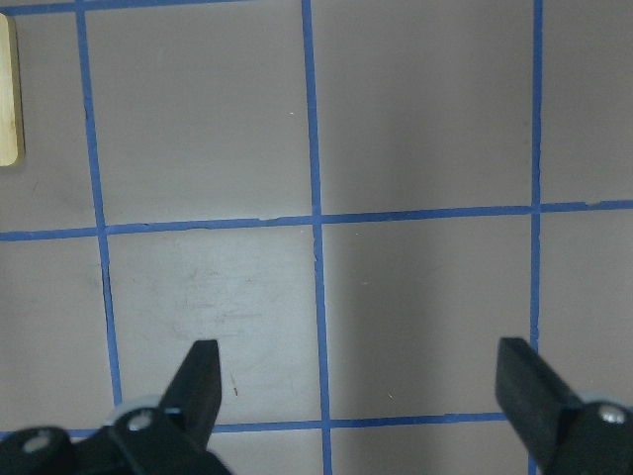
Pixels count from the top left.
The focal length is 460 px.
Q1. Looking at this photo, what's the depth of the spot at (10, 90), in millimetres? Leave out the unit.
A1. 486

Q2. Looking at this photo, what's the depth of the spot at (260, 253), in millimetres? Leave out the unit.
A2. 511

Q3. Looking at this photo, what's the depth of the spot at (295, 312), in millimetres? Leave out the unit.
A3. 518

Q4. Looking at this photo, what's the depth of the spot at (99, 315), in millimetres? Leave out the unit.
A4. 520

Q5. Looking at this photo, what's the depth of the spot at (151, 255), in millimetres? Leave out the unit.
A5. 512

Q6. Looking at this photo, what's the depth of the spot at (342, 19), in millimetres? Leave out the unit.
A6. 483

